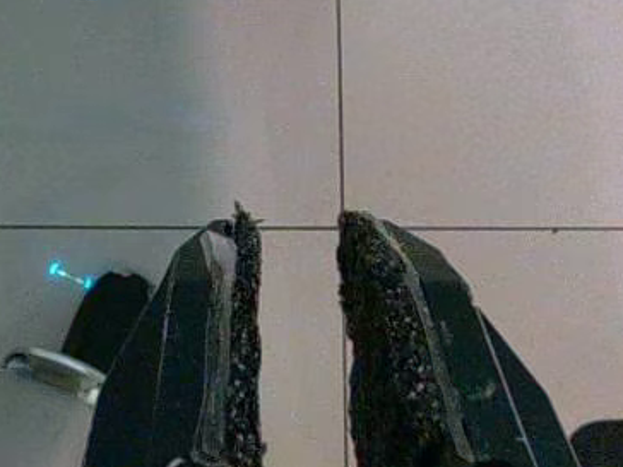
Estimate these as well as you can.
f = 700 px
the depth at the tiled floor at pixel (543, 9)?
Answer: Approximately 76.0 centimeters.
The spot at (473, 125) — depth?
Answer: It's roughly 73.8 centimeters from the lens.
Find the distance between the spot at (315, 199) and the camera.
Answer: Maybe 69.8 centimeters.
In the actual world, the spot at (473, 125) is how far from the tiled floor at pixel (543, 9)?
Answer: That's roughly 15.6 centimeters.
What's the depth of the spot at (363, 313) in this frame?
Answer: Somewhere near 9.6 centimeters.
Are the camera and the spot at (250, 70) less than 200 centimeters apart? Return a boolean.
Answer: True
